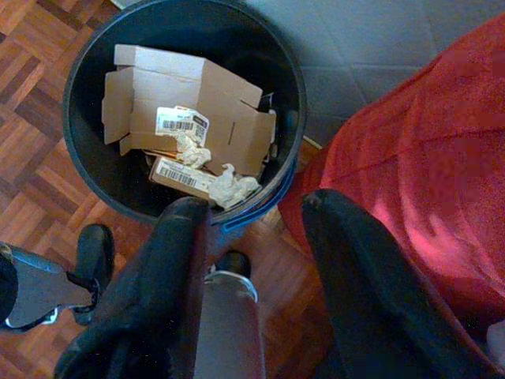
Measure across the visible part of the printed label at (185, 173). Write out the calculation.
True size ≈ 7.8 cm
Edges: (159, 164), (209, 183)
Apparent size = √((209 − 159)² + (183 − 164)²) = 53 px
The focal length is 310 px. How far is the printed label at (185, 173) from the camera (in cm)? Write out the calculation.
Distance = focal length × true size / apparent size = 310 × 7.8 / 53 = 45.6 cm
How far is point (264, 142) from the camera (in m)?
0.447
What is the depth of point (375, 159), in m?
0.231
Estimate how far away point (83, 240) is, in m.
0.633
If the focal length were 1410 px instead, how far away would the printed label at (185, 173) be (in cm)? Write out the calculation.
Distance = focal length × true size / apparent size = 1410 × 7.8 / 53 = 207.5 cm
